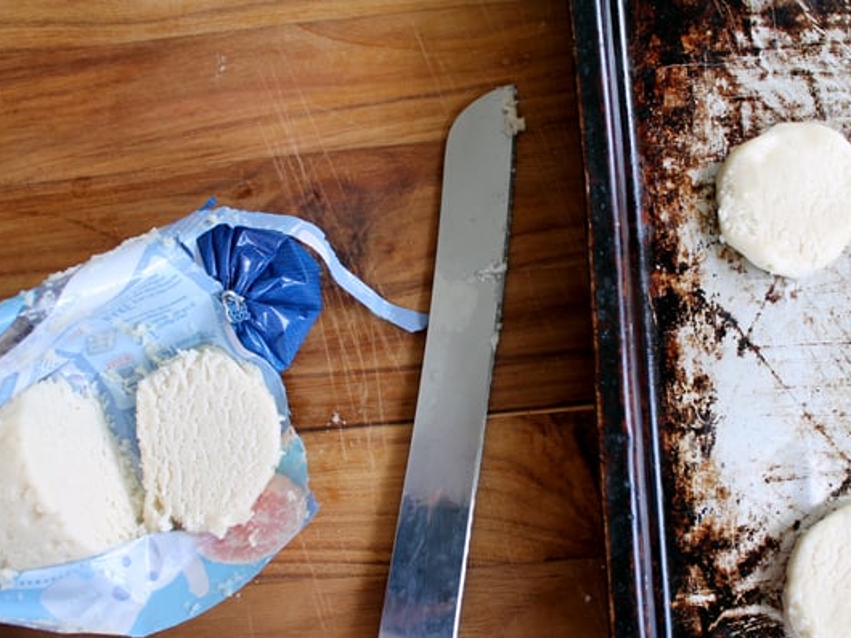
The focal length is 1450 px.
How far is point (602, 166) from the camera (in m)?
0.46
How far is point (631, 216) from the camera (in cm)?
47.2
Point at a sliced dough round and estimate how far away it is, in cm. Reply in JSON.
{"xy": [206, 441], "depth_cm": 49.0}
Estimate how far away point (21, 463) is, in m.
0.46
